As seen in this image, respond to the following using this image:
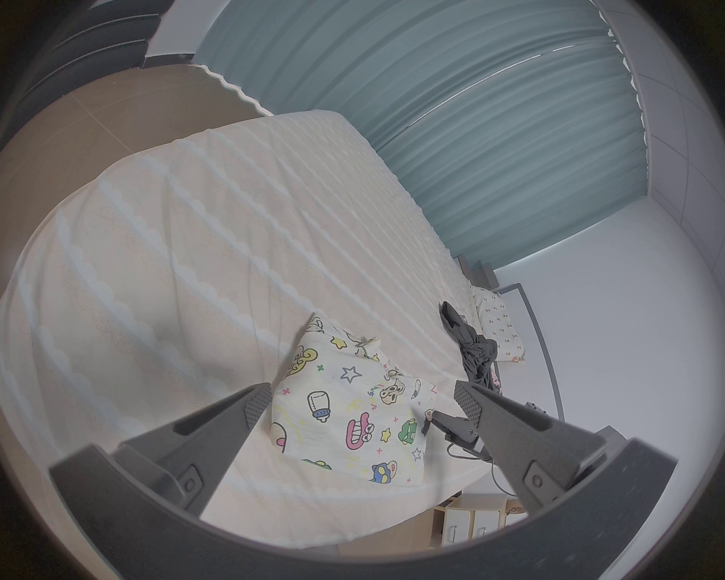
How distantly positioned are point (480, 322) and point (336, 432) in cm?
152.3

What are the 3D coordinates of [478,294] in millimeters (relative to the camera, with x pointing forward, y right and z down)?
(1514, 996, 39)

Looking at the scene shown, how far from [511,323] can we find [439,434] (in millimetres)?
1533

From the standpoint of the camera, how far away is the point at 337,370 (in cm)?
21.6

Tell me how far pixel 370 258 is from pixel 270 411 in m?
0.375

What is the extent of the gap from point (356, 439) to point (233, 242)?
0.289 metres

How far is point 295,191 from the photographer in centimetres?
35.3

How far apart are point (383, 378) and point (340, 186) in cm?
48.6

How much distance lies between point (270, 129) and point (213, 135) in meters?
0.175

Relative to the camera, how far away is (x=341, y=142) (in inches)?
26.09

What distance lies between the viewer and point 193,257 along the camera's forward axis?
0.581 feet

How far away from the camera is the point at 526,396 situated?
1060 millimetres

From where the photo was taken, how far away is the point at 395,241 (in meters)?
0.644

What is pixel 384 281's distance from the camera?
0.482 meters

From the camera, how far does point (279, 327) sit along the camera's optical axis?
23.3 cm

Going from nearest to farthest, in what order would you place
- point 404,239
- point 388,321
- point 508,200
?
point 388,321, point 404,239, point 508,200

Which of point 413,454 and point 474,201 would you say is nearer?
point 413,454

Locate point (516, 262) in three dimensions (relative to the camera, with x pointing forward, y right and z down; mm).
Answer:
(1799, 1711, -306)

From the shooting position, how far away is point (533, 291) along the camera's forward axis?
146.9 cm

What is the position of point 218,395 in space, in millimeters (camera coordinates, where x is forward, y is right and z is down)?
(148, -137, 101)

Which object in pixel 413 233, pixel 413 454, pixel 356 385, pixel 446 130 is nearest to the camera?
pixel 356 385

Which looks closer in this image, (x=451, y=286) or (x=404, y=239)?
(x=404, y=239)

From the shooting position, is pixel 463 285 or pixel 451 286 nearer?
pixel 451 286
